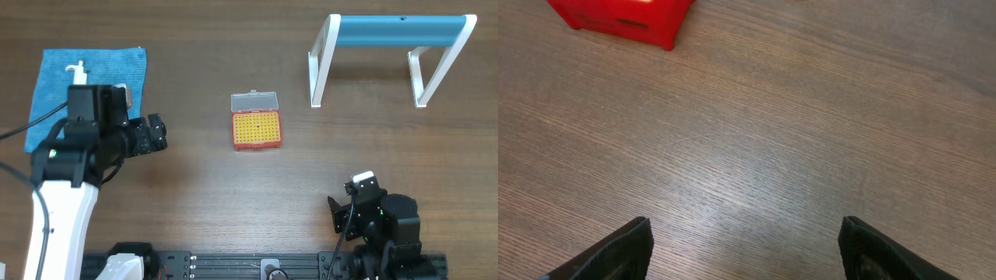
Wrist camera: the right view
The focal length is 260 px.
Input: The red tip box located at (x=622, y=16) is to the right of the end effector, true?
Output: nope
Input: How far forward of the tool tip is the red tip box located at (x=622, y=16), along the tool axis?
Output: 19.0 centimetres along the approach axis.
